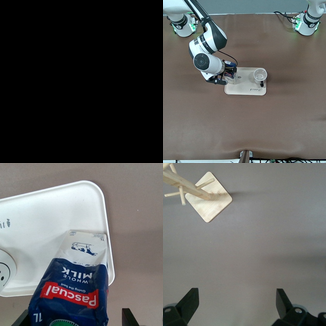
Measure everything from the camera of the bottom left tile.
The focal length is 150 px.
Give me the in-plane correction for aiming the gripper at the milk @ 75,286.
Left 1 millimeter; up 31 millimeters
What distance is the milk @ 75,286 from the camera at?
149 millimeters
